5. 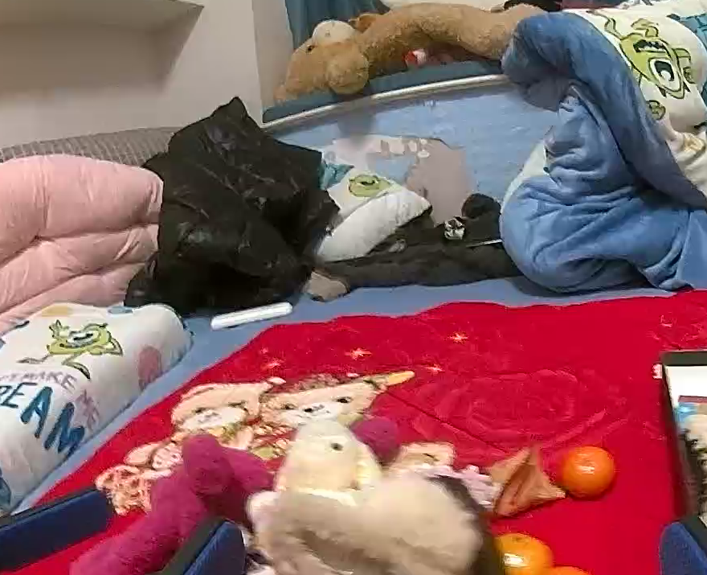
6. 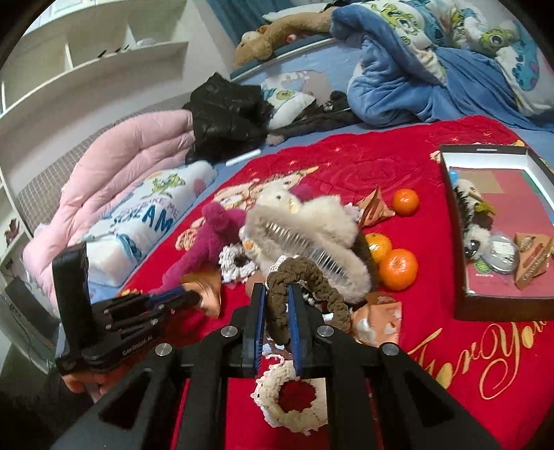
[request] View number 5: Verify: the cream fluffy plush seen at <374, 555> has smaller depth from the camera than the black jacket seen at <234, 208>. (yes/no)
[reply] Yes
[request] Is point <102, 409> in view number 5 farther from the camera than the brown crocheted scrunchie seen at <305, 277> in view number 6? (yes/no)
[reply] Yes
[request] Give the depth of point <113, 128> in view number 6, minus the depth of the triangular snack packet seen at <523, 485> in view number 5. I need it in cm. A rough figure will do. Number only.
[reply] 46
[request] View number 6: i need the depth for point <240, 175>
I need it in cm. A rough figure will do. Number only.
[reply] 67
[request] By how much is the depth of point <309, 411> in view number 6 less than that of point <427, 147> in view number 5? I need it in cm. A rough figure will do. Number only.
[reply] 124
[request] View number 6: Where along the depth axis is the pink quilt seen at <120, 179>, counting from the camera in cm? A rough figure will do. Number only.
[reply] 78
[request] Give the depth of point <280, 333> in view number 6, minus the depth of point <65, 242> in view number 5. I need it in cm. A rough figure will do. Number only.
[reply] -87
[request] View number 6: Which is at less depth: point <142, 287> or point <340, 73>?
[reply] point <142, 287>
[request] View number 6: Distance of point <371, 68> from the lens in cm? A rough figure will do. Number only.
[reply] 57
